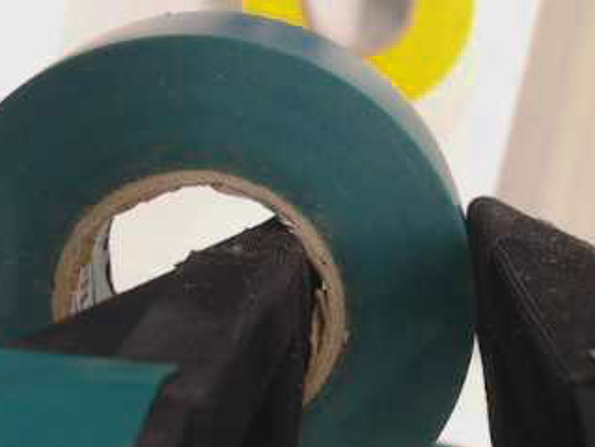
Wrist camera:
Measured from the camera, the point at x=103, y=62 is 140 mm away.
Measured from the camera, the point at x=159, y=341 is 109 mm away.
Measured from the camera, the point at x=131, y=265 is 423 mm away.
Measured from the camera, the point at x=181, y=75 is 141 mm away.
